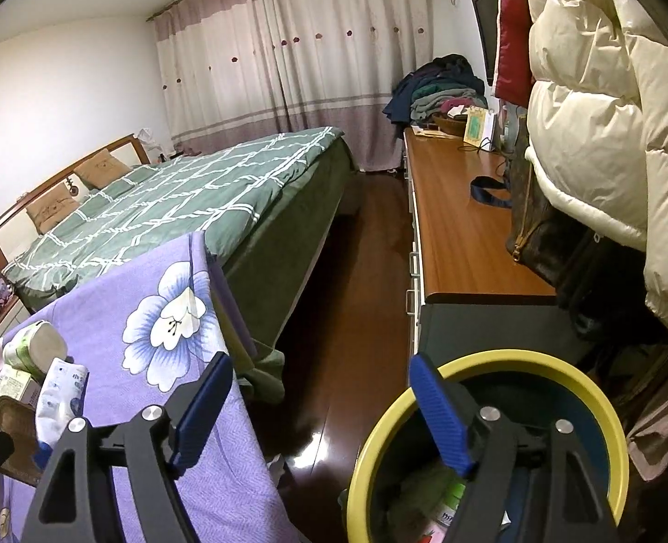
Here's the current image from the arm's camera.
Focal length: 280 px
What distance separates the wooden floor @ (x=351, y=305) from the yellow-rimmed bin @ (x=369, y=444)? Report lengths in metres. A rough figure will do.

1.15 metres

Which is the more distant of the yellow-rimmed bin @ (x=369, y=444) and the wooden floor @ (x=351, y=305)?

The wooden floor sits farther back.

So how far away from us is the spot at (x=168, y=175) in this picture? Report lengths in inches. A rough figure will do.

That's 69 inches.

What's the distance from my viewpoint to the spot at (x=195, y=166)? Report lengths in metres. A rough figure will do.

Roughly 1.68 metres from the viewpoint.

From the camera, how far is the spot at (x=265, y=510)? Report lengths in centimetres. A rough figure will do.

The camera is 10 centimetres from the spot at (x=265, y=510).

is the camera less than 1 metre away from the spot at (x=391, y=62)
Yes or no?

No

